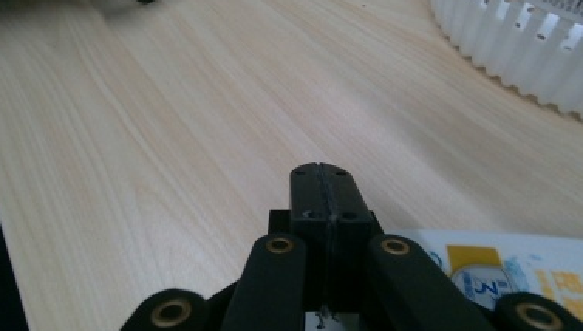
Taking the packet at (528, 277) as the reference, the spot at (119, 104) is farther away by 10 centimeters.
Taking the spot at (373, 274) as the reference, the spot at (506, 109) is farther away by 8 centimeters.
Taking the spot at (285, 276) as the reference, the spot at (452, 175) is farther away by 7 centimeters.
